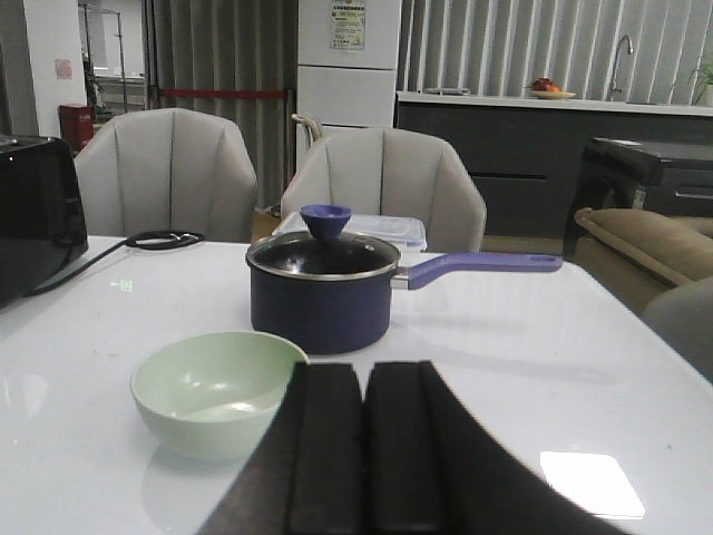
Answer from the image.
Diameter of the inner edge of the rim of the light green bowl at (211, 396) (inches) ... 5
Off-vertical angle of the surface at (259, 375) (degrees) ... 20
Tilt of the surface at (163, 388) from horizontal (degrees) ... 73
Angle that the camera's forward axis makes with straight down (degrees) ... 70
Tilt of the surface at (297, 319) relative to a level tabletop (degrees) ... 85
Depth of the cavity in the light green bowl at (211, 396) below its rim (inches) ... 2
